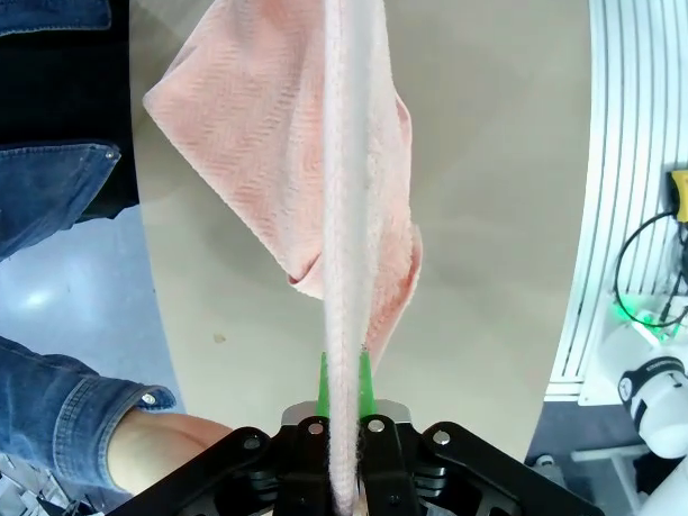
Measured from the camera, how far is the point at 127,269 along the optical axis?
1.664 metres

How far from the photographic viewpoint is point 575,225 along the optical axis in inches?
17.63

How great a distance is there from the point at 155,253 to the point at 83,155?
193 millimetres

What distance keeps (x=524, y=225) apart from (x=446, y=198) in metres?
0.102

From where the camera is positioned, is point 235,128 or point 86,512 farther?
point 86,512

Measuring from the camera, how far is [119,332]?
1.805 meters

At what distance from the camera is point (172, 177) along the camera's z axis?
1.702 feet

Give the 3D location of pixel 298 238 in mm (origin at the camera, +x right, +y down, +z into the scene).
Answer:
(-55, -23, 494)

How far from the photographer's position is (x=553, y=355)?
0.511 metres

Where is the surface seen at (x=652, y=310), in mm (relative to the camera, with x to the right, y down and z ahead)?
(553, 92, 580)

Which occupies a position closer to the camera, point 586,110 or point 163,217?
point 586,110

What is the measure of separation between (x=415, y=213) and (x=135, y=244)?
150.0cm

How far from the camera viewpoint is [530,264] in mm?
476

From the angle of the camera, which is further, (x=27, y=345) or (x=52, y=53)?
(x=27, y=345)

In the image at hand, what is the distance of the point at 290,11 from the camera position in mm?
421

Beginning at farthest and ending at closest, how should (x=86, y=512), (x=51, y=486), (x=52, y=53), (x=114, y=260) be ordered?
(x=51, y=486), (x=86, y=512), (x=114, y=260), (x=52, y=53)

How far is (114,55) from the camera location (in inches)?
17.70

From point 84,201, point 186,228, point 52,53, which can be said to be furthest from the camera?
point 186,228

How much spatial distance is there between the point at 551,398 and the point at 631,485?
156.0cm

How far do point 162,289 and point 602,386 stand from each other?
798mm

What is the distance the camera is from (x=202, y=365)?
0.620 metres

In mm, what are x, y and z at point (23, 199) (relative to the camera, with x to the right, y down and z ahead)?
(-361, -68, 355)

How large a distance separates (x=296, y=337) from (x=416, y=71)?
0.385 metres
